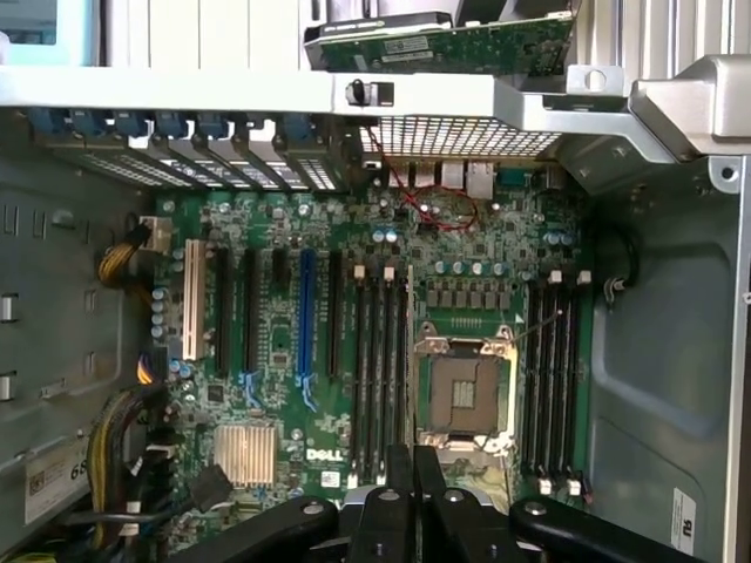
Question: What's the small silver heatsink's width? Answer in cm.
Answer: about 5 centimetres

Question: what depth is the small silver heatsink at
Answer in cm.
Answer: about 34 centimetres

